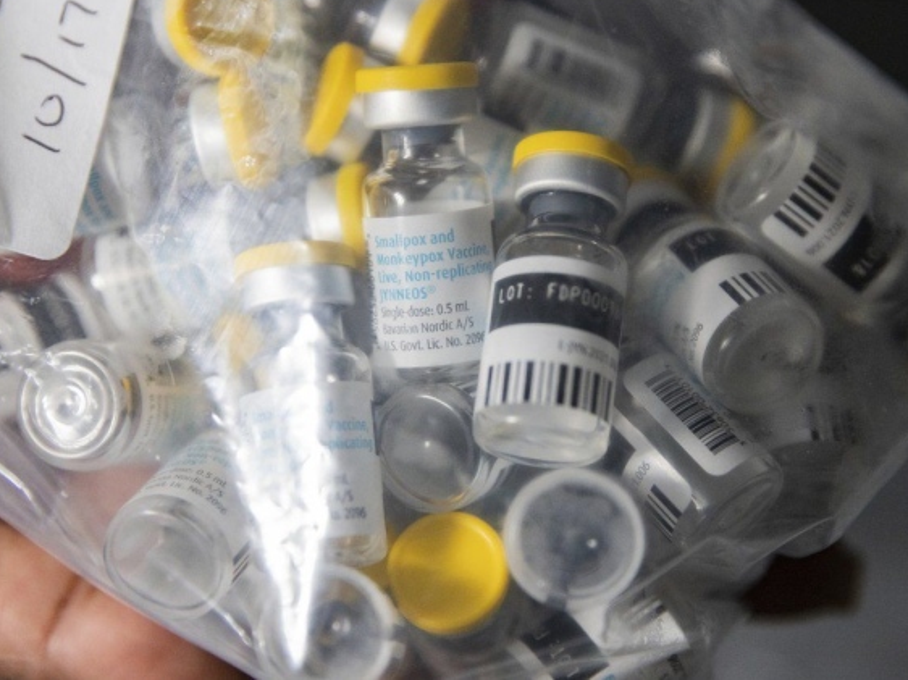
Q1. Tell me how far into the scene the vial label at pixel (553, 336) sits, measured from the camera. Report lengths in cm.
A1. approx. 17 centimeters

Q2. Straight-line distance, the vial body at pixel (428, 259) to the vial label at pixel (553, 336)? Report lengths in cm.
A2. approx. 2 centimeters

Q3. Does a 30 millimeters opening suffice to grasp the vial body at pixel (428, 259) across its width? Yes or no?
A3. yes

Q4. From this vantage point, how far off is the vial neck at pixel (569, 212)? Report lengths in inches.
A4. approx. 7 inches

